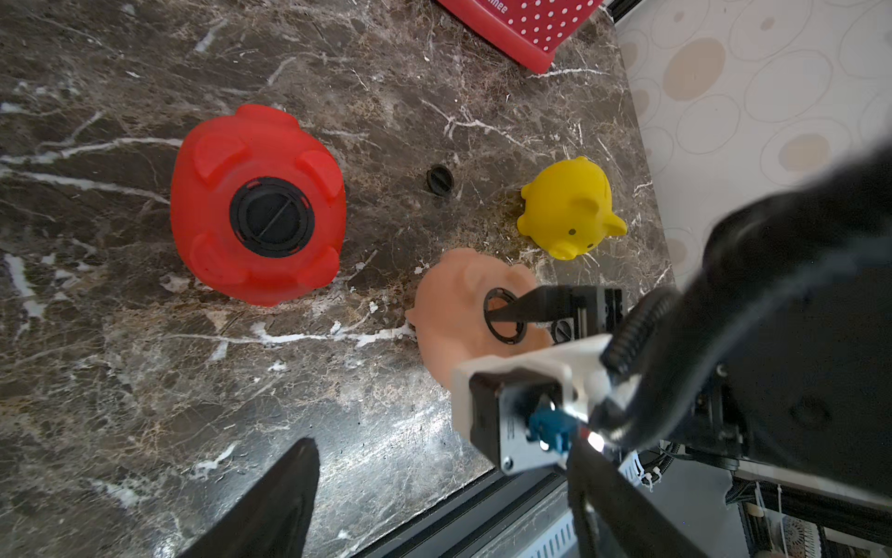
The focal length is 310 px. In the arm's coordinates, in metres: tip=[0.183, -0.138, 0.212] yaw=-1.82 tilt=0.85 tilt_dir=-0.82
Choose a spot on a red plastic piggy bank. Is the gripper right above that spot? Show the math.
Red plastic piggy bank: at (258, 204)
Going straight down, the gripper lands at: (315, 390)
Error right in the picture ≈ -0.056 m
Error up in the picture ≈ 0.107 m
Picture right, in the arm's axes = (cos(yaw), sin(yaw)) = (cos(-1.82), sin(-1.82)) = (-0.247, -0.969)
Picture up, in the arm's axes = (-sin(yaw), cos(yaw)) = (0.969, -0.247)
Move = error right · picture right + error up · picture up = -0.056 · (-0.247, -0.969) + 0.107 · (0.969, -0.247) = (0.118, 0.028) m
New position = tip + move = (0.183, -0.138) + (0.118, 0.028) = (0.301, -0.110) m
Length of the move = √(0.118² + 0.028²) = 0.121 m
Lined up (within 0.02 m)? 0.121 ≥ 0.02, so no
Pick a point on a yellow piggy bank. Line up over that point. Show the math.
Yellow piggy bank: at (568, 217)
Going straight down, the gripper lands at: (315, 390)
Error right in the picture ≈ 0.248 m
Error up in the picture ≈ 0.170 m
Picture right, in the arm's axes = (cos(yaw), sin(yaw)) = (cos(-1.82), sin(-1.82)) = (-0.247, -0.969)
Picture up, in the arm's axes = (-sin(yaw), cos(yaw)) = (0.969, -0.247)
Move = error right · picture right + error up · picture up = 0.248 · (-0.247, -0.969) + 0.170 · (0.969, -0.247) = (0.103, -0.282) m
New position = tip + move = (0.183, -0.138) + (0.103, -0.282) = (0.286, -0.420) m
Length of the move = √(0.103² + (-0.282)²) = 0.300 m
Already lined up (within 0.02 m)? 0.300 ≥ 0.02, so no
